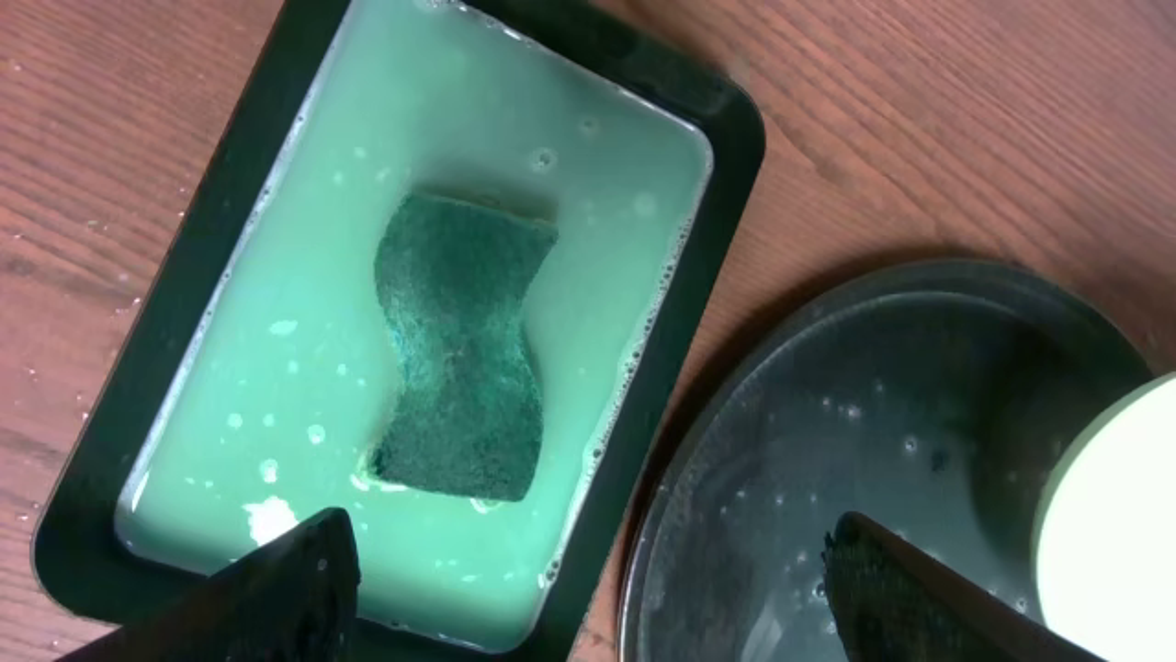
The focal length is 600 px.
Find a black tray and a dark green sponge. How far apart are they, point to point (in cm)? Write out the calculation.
Black tray: at (113, 587), depth ≈ 20.7 cm
Dark green sponge: at (460, 256), depth ≈ 23.0 cm
Difference across the image ≈ 16.7 cm
Depth difference = 23.0 - 20.7 = 2.3 cm
Distance = √(difference across the image² + depth difference²) = √(16.7² + 2.3²) = 16.9 cm
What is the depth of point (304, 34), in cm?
23.4
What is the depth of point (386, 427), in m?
0.230
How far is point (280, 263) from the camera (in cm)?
23.8
